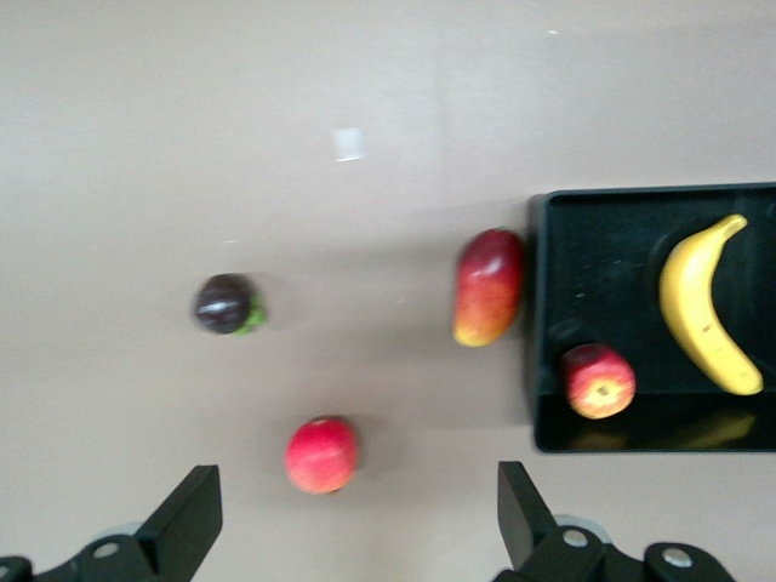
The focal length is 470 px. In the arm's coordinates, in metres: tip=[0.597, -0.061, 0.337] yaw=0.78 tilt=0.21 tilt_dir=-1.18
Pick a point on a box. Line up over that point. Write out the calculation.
Box: at (606, 260)
Spot straight below the gripper: (407, 264)
Error right in the picture: about 0.204 m
Error up in the picture: about 0.003 m
Picture right, in the arm's axes = (cos(yaw), sin(yaw)) = (cos(0.78), sin(0.78)) = (0.711, 0.703)
Picture up, in the arm's axes = (-sin(yaw), cos(yaw)) = (-0.703, 0.711)
Move = error right * picture right + error up * picture up = 0.204 * (0.711, 0.703) + 0.003 * (-0.703, 0.711) = (0.143, 0.146) m
New position = tip + move = (0.597, -0.061) + (0.143, 0.146) = (0.740, 0.085) m
Length of the move = sqrt(0.143^2 + 0.146^2) = 0.204 m
Lined up already (within 0.02 m)? 0.204 >= 0.02, so no
